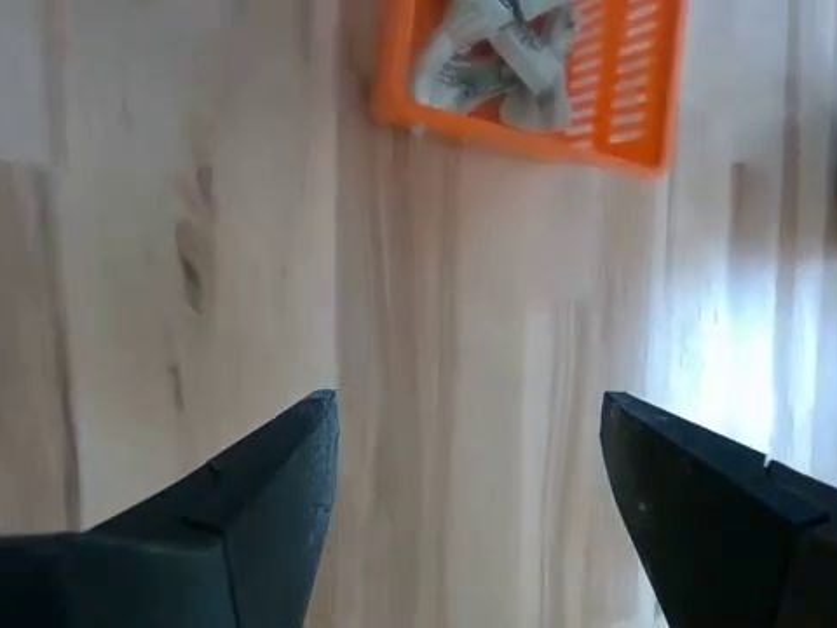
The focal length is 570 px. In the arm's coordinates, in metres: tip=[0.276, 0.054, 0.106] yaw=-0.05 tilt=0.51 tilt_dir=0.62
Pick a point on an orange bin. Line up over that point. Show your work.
Orange bin: pixel (626, 53)
Spot straight below the gripper: (325, 350)
Error right in the picture ≈ 0.113 m
Error up in the picture ≈ 0.117 m
Picture right, in the arm's axes = (cos(yaw), sin(yaw)) = (cos(-0.05), sin(-0.05)) = (0.999, -0.050)
Picture up, in the arm's axes = (-sin(yaw), cos(yaw)) = (0.050, 0.999)
Move = error right × picture right + error up × picture up = 0.113 × (0.999, -0.050) + 0.117 × (0.050, 0.999) = (0.119, 0.111) m
New position = tip + move = (0.276, 0.054) + (0.119, 0.111) = (0.395, 0.165) m
Distance to move = √(0.119² + 0.111²) = 0.163 m
Lined up before the move (within 0.02 m)? 0.163 ≥ 0.02, so no
